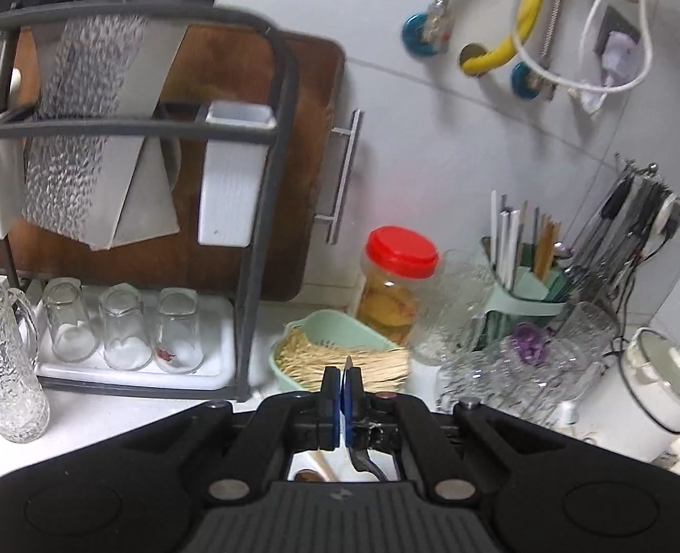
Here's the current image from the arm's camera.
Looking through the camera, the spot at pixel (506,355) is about 40.6 cm away.
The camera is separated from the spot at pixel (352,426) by 10.4 cm.
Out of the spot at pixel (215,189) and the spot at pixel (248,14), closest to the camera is the spot at pixel (248,14).
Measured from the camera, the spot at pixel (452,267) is 47.8 cm away.
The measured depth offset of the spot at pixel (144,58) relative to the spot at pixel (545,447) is 13.3 cm.
